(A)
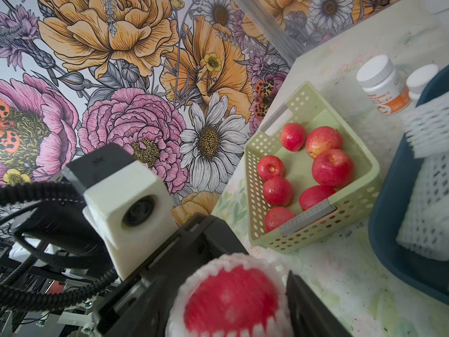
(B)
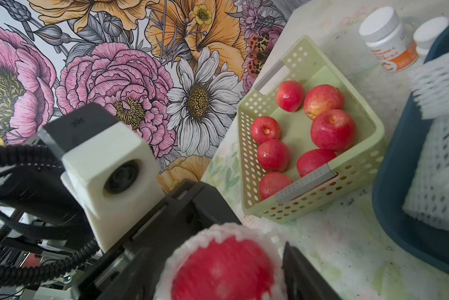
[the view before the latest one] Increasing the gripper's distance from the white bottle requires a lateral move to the left.
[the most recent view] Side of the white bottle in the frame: right.
